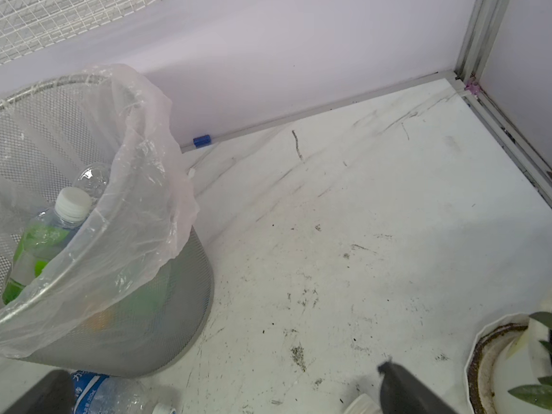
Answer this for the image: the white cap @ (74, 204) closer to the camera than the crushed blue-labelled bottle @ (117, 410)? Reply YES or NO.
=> YES
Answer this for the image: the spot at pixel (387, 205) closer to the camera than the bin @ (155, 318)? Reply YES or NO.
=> NO
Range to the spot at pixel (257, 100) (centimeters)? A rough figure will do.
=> around 61 centimeters
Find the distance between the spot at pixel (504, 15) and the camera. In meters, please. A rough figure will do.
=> around 0.55 meters
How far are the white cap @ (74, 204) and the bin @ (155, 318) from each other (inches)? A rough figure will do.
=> around 5 inches
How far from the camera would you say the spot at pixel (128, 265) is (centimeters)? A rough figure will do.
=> around 23 centimeters
